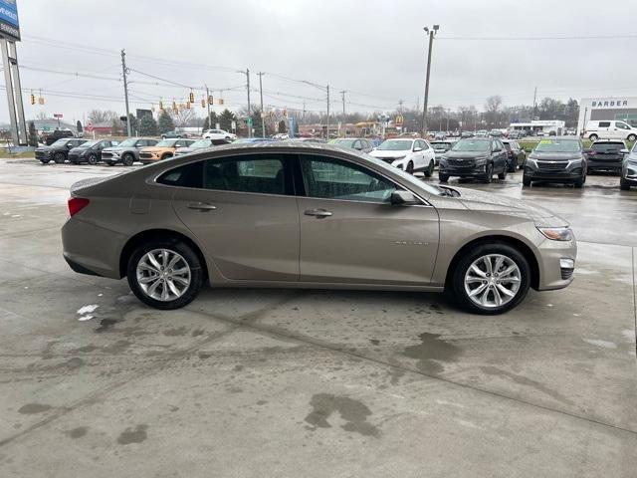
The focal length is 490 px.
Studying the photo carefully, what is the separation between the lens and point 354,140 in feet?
70.6

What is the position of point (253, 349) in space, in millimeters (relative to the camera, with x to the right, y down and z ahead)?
(-526, 887, 3977)

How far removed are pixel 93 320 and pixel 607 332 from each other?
467 centimetres

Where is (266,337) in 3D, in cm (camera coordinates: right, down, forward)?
(-45, 84, 420)

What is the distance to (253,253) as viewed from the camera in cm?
464

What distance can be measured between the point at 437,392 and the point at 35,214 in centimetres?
1015

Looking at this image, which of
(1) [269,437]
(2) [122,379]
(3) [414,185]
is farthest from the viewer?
(3) [414,185]

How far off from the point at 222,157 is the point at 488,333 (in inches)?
115

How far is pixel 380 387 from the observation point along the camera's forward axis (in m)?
3.39

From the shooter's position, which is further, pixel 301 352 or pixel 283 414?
pixel 301 352

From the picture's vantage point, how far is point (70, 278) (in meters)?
5.93

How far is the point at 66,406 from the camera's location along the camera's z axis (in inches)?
124

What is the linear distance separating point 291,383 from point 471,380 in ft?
4.18

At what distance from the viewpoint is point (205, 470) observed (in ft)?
8.43

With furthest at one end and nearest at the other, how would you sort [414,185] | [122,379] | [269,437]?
1. [414,185]
2. [122,379]
3. [269,437]

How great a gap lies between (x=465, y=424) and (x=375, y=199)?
2204 mm

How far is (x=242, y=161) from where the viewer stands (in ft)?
15.4

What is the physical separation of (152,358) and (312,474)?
1.82 m

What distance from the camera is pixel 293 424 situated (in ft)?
9.75

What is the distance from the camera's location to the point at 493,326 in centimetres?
446

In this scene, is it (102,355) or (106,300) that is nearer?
(102,355)

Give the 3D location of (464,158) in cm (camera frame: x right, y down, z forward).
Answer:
(509, -280, 1720)

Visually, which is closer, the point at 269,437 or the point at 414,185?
the point at 269,437
